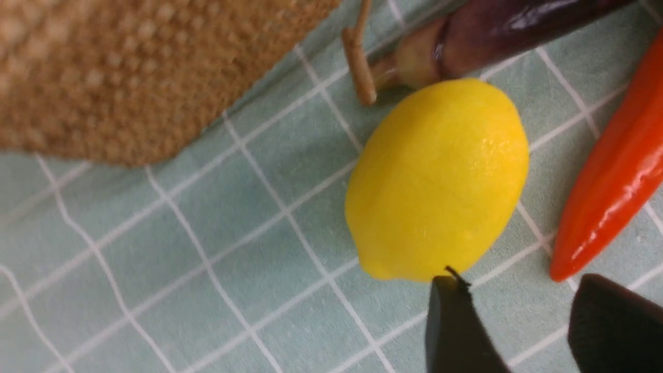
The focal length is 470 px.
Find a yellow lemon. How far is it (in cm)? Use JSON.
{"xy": [437, 181], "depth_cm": 16.1}
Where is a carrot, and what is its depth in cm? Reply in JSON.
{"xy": [616, 171], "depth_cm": 19.6}
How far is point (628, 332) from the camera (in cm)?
9.7
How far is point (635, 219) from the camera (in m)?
0.21
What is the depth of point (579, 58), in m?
0.21
